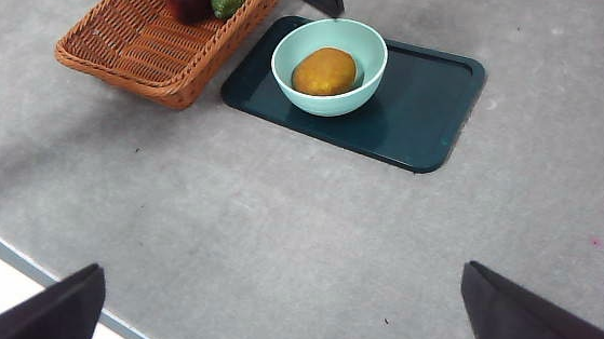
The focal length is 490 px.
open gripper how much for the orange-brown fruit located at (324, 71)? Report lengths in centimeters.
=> 6.7 centimeters, roughly.
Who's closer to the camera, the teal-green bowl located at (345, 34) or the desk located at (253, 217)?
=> The desk is closest.
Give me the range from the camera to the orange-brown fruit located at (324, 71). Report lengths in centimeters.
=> The camera is 51.1 centimeters from the orange-brown fruit located at (324, 71).
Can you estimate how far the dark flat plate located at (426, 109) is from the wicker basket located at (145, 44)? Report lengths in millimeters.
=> Somewhere around 369 millimeters.
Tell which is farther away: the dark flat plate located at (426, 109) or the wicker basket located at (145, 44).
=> The wicker basket is the more distant one.
